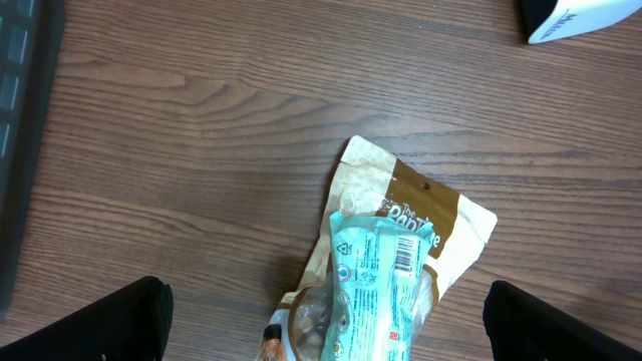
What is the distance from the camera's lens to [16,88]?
27.4cm

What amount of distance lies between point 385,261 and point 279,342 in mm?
107

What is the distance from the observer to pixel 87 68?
0.296 meters

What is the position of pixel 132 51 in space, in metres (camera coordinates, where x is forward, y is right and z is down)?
(0.296, -0.174, -0.119)

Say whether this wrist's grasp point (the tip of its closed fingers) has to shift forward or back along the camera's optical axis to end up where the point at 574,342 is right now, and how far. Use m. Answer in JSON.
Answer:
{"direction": "back", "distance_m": 0.032}

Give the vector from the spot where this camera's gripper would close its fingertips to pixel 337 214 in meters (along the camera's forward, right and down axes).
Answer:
(0.160, 0.012, -0.008)

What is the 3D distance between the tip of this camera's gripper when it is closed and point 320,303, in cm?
18.0

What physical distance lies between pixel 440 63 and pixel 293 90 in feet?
0.450

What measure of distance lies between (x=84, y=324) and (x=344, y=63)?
277mm

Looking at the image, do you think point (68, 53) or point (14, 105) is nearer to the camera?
point (14, 105)

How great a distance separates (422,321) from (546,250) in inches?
5.24

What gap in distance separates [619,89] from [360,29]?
24.5 cm

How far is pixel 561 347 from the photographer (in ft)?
0.217

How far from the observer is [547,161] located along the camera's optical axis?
0.297m

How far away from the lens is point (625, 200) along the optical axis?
29.7 cm

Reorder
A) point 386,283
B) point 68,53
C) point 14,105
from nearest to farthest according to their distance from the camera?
point 386,283, point 14,105, point 68,53

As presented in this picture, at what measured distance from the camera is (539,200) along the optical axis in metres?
0.297

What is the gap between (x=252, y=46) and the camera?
296 mm

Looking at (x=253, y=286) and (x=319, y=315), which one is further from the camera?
(x=253, y=286)

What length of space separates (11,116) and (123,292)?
0.301 metres

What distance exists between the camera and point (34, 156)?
29.4 cm

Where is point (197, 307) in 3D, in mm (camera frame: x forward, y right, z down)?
(298, -116, 116)

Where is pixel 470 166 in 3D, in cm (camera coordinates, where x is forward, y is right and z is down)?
(29.7, 13.5, -1.3)

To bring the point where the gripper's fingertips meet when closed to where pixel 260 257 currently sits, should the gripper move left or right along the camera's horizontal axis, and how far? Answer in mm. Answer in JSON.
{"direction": "left", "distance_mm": 56}

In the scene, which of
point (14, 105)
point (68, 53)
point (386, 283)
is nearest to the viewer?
point (386, 283)

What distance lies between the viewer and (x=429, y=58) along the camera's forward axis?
0.297 metres

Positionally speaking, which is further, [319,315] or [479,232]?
[479,232]
